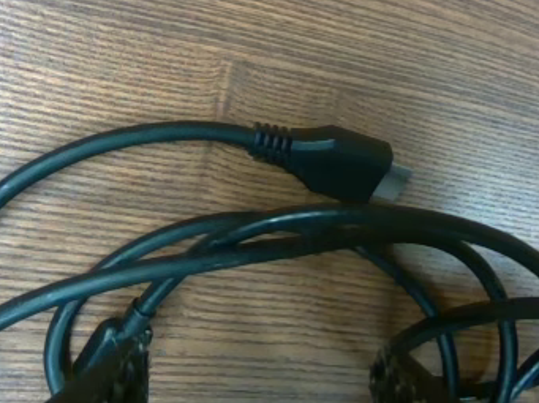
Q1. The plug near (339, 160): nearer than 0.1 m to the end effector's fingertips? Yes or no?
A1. Yes.

